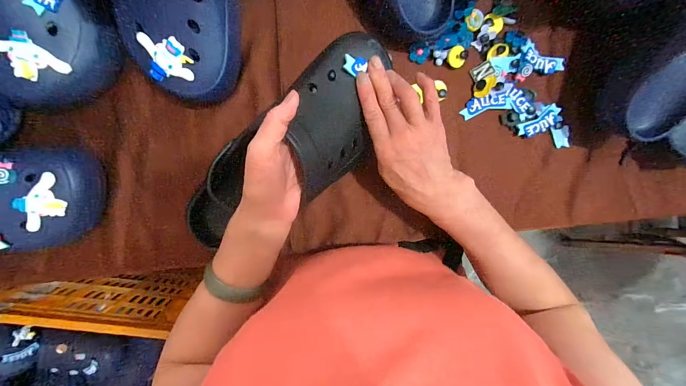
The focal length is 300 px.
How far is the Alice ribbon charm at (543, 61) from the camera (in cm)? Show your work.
Endpoints: (522, 47), (563, 70)
True span ~ 5.8 cm
Span in pixels = sqrt((563 - 522)**2 + (70 - 47)**2) = 47 px
Depth = focal length * true span / span in pixels = 300 * 5.8 / 47 = 37.0 cm
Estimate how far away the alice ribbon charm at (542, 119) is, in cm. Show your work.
Endpoints: (518, 135), (558, 107)
True span ~ 6.1 cm
Span in pixels = sqrt((558 - 518)**2 + (135 - 107)**2) = 49 px
Depth = focal length * true span / span in pixels = 300 * 6.1 / 49 = 37.3 cm
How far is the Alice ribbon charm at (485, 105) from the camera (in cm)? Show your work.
Endpoints: (460, 110), (519, 95)
True span ~ 7.3 cm
Span in pixels = sqrt((519 - 460)**2 + (110 - 95)**2) = 61 px
Depth = focal length * true span / span in pixels = 300 * 7.3 / 61 = 35.9 cm
